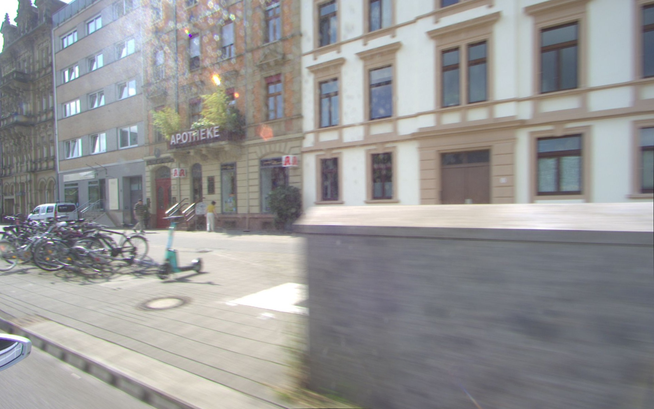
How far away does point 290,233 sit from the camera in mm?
15611

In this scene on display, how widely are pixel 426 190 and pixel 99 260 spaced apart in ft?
34.8

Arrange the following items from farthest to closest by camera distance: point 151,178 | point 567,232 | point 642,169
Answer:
point 151,178, point 642,169, point 567,232

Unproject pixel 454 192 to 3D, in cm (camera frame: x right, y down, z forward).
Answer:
(486, -67, 1280)

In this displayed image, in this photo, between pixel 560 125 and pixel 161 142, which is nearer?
pixel 560 125

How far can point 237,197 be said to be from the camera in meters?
18.4

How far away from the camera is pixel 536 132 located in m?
11.2

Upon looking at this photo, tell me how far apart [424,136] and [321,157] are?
4.90m

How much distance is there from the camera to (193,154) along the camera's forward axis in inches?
742

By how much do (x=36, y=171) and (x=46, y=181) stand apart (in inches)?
49.9

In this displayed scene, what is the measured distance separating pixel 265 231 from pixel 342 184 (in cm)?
470

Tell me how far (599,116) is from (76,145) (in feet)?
117

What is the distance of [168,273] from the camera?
6674 millimetres

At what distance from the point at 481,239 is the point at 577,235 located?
44 centimetres

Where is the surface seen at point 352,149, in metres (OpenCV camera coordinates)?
(1.10, -2.62, 14.79)

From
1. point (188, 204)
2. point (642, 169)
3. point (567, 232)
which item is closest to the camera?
point (567, 232)

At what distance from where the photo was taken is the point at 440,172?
1295cm

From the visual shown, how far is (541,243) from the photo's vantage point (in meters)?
1.76

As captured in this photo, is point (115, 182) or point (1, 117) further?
point (1, 117)

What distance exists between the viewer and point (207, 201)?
64.5 ft

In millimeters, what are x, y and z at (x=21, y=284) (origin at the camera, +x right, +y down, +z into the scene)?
(-5816, 1344, 6354)

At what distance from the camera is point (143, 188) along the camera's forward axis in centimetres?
2311

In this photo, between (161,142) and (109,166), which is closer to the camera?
(161,142)
